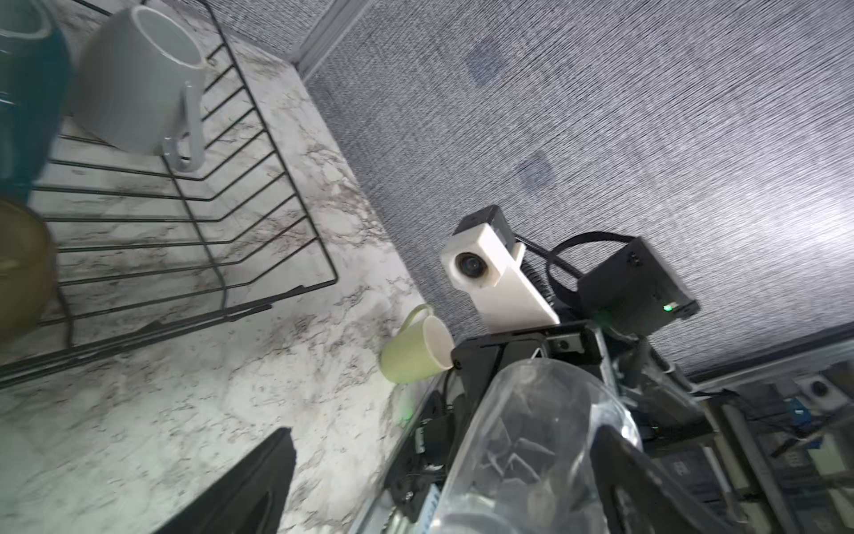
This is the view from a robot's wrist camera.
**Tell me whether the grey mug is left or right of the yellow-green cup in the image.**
left

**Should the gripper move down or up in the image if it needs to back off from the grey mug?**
down

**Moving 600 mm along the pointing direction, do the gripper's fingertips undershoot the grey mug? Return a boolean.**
false

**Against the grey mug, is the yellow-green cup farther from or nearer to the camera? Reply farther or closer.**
farther

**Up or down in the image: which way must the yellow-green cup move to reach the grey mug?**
up

